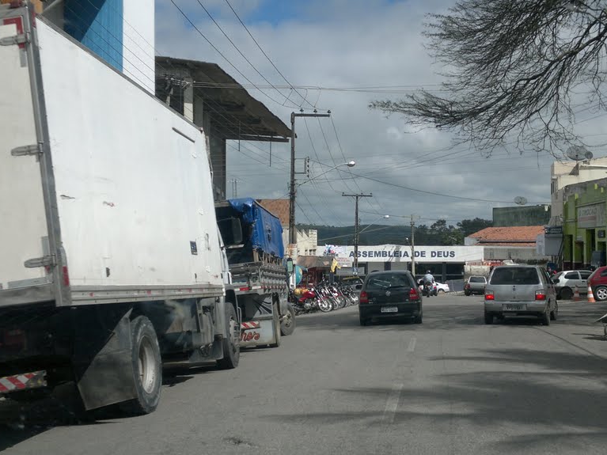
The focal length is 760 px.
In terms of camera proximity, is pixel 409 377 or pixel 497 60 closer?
pixel 409 377

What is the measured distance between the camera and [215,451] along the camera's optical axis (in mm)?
6748

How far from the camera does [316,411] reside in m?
8.52

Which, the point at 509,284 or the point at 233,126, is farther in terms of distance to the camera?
the point at 233,126

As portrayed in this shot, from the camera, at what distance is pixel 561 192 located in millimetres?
62774

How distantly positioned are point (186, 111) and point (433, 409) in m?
23.0

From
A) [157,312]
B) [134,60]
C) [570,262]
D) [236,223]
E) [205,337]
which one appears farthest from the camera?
[570,262]

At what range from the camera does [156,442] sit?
7.16 meters

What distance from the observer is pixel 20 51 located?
6297 millimetres

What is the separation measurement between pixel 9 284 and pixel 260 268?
30.6 feet

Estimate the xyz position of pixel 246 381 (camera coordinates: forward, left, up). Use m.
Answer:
(11.28, 0.84, -2.29)

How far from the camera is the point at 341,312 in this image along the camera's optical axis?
111ft

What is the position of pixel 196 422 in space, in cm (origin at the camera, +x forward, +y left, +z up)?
(816, 114, -208)

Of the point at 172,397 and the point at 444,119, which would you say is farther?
the point at 444,119

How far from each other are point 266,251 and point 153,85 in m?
8.02

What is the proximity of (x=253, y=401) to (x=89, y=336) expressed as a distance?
2.52 metres

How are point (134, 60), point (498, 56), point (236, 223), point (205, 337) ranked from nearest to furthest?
1. point (205, 337)
2. point (236, 223)
3. point (498, 56)
4. point (134, 60)

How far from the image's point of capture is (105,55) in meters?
21.3

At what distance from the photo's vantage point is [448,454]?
21.3ft

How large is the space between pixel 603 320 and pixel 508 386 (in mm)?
7835

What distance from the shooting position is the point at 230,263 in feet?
53.2

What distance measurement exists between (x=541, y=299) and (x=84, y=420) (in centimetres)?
1465

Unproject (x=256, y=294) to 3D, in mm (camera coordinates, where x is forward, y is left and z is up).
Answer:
(15466, 964, -1367)
